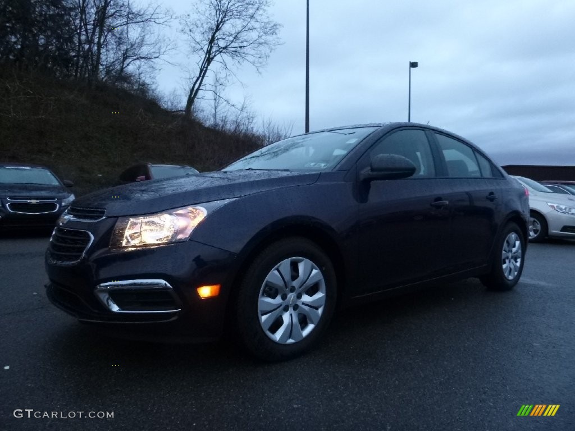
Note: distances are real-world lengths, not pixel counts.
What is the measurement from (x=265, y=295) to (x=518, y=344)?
1818 mm

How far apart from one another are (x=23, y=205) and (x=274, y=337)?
7.44m

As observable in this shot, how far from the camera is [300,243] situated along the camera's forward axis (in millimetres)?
2996

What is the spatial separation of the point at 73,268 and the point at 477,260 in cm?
328

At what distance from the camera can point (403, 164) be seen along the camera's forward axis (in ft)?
11.2

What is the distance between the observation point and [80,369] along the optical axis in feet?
9.21

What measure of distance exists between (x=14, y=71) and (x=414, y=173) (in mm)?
21285

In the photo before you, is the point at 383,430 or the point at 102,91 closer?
the point at 383,430

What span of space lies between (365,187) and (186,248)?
1378 millimetres

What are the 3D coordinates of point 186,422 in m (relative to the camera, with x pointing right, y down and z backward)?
(-0.45, 0.93, -2.27)

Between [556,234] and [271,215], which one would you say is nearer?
[271,215]

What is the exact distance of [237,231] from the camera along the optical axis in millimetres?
2723

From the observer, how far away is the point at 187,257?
258cm

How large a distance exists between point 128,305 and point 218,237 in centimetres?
58

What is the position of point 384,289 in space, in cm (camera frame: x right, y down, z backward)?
(69, 52, -354)

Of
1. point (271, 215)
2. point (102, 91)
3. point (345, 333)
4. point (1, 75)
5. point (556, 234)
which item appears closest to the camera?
point (271, 215)

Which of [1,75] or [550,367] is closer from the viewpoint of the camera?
[550,367]

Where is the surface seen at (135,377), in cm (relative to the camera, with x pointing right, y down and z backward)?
(-82, 88, -272)

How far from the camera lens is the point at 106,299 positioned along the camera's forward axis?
262cm

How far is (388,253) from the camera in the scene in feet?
11.4

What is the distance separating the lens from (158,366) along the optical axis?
290 centimetres

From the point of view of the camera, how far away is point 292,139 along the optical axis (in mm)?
4523

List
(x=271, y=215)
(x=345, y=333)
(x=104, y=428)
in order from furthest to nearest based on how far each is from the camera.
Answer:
(x=345, y=333) → (x=271, y=215) → (x=104, y=428)
